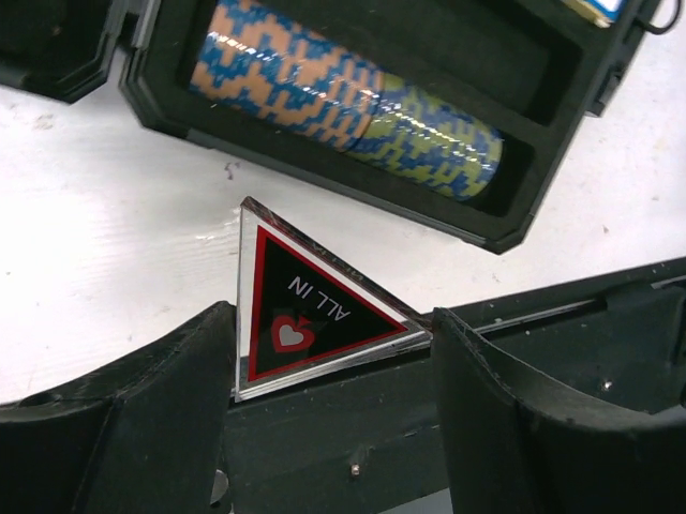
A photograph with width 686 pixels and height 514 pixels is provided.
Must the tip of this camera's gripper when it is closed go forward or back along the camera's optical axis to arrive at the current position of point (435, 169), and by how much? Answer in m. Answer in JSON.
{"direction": "forward", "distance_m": 0.058}

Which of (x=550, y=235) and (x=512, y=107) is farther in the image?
(x=550, y=235)

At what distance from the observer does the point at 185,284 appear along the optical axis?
251 mm

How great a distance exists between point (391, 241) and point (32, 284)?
7.57 inches

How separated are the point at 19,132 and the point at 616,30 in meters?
0.286

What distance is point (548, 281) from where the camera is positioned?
1.132ft

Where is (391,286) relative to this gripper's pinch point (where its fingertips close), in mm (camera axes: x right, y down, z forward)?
(34, 0, 148)

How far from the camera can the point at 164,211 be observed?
0.770 ft

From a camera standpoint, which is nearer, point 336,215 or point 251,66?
point 251,66

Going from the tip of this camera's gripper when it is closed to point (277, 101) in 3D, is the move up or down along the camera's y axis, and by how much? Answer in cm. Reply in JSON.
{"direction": "up", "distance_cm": 7.7}

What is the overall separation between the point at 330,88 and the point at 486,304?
212 mm

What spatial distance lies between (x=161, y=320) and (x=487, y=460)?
8.30 inches

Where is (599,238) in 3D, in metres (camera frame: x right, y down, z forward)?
(0.196, -0.014, 0.349)

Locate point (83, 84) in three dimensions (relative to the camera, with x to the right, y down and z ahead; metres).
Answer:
(-0.087, -0.058, 0.157)

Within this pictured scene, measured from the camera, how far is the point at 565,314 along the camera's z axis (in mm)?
369

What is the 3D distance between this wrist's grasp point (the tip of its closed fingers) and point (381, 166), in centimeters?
8.6

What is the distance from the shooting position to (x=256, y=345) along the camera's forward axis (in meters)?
0.145

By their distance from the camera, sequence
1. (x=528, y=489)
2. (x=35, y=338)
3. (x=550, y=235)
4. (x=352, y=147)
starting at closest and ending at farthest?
(x=528, y=489)
(x=352, y=147)
(x=35, y=338)
(x=550, y=235)

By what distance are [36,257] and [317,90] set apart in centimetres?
15.7

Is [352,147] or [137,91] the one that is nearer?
[137,91]

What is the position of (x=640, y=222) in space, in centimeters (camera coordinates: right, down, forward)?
(23.4, -2.7, 35.9)

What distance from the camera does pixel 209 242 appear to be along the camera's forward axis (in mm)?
248

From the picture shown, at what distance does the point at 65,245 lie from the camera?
22.4 cm

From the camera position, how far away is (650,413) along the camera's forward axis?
45.0 centimetres

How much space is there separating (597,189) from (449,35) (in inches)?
7.16

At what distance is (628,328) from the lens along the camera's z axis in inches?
15.69

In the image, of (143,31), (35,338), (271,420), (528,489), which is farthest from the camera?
(271,420)
